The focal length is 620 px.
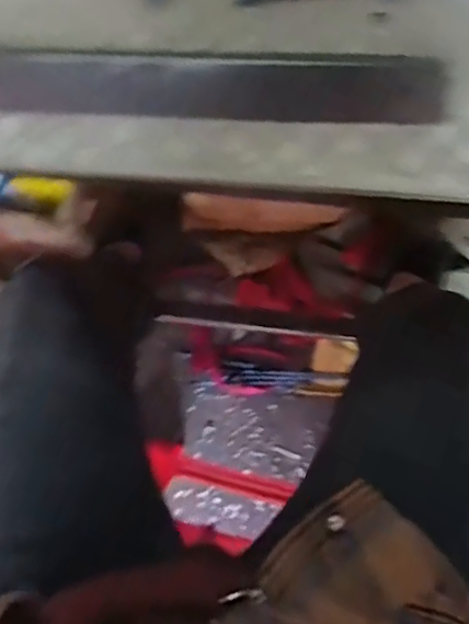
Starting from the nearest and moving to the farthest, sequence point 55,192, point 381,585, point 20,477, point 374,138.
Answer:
point 374,138 < point 381,585 < point 20,477 < point 55,192

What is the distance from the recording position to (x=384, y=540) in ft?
1.50

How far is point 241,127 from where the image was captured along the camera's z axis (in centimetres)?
36.9

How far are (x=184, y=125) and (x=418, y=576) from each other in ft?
1.12

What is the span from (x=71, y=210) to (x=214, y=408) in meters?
0.41

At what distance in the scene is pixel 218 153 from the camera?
0.37 meters

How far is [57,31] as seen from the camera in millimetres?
403

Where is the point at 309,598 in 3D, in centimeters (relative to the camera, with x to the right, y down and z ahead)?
(4.6, 16.6, 40.4)

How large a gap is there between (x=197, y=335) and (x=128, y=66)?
0.73 m

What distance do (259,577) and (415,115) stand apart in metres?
0.29

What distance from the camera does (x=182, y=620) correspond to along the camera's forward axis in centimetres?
34.5

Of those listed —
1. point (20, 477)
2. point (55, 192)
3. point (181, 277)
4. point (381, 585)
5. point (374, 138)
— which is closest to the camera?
point (374, 138)

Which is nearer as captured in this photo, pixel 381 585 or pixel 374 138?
pixel 374 138

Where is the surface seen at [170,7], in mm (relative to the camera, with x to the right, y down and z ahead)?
(-44, -208, 394)

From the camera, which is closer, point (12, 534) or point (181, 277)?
point (12, 534)

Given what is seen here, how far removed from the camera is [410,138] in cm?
36.5

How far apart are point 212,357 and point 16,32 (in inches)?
29.16

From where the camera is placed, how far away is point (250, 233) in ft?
3.52

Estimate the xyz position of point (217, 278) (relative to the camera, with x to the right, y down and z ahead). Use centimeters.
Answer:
(-2.9, -6.8, 112.1)

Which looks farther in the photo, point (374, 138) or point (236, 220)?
point (236, 220)

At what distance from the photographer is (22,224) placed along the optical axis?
101.4 cm

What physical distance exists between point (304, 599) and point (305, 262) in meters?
0.72

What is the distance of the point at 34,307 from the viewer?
1.724ft
